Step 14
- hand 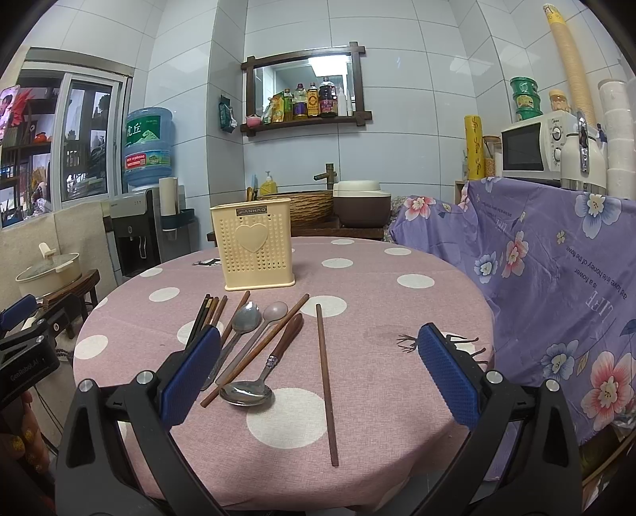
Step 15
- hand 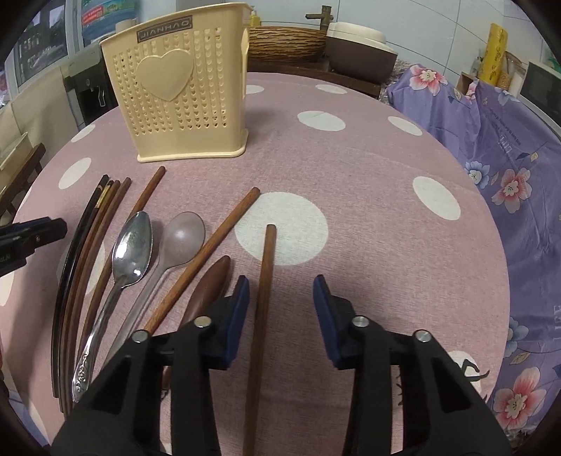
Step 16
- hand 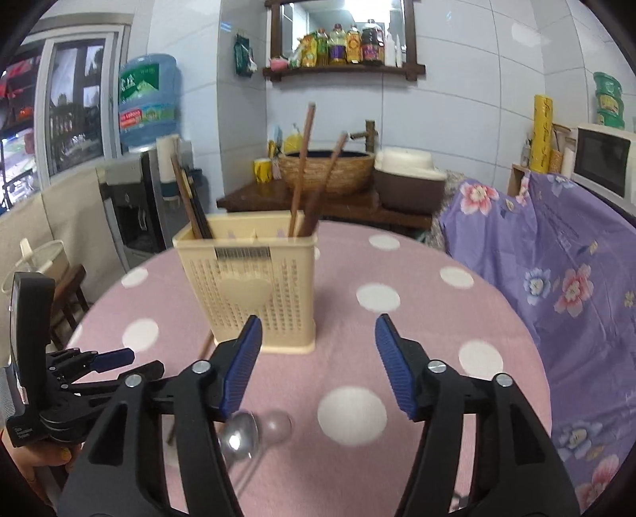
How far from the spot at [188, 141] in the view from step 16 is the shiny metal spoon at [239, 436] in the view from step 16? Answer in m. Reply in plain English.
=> Around 1.055 m, point to point.
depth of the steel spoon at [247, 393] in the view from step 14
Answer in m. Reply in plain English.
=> I'd say 0.182 m.
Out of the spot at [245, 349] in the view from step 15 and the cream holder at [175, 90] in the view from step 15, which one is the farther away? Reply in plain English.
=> The cream holder at [175, 90] in the view from step 15 is more distant.
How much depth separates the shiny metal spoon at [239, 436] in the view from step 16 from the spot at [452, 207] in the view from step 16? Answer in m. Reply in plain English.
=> Just about 0.510 m.
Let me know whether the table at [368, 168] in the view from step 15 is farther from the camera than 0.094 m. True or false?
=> True.
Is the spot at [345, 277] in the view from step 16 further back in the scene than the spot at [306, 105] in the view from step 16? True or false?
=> False.
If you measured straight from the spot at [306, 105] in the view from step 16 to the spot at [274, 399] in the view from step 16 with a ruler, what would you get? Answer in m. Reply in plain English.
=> Estimated: 1.206 m.
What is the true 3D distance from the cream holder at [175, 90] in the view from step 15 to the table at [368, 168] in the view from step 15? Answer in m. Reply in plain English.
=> 0.210 m
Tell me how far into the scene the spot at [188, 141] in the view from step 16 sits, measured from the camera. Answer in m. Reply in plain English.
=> Its depth is about 0.846 m.
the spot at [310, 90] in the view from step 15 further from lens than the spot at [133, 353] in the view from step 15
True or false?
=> True.
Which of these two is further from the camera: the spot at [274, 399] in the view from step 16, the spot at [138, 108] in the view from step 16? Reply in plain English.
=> The spot at [138, 108] in the view from step 16 is further.
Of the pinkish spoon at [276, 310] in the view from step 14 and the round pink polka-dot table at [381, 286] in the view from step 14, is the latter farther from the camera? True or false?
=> True.
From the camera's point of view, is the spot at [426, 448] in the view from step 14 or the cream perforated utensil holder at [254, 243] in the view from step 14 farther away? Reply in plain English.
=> The cream perforated utensil holder at [254, 243] in the view from step 14.
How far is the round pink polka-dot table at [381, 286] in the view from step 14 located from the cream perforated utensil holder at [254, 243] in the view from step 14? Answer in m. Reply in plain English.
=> Around 0.235 m.
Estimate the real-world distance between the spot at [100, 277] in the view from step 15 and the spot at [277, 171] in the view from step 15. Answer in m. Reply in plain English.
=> About 0.183 m apart.
